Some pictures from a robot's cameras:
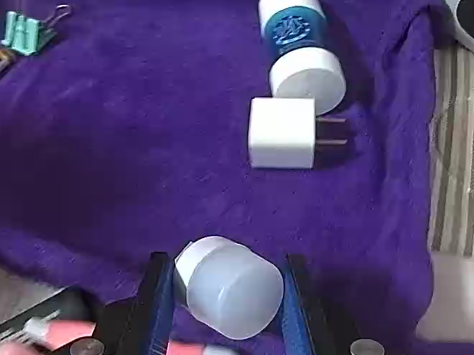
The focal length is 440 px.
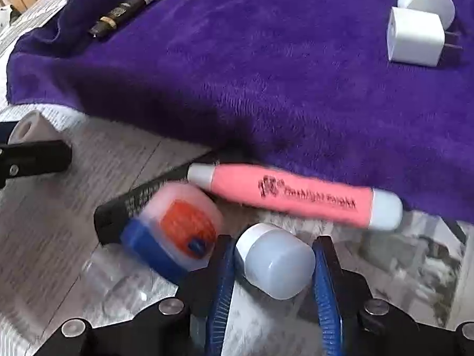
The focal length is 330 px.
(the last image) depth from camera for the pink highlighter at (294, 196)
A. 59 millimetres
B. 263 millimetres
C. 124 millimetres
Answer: C.
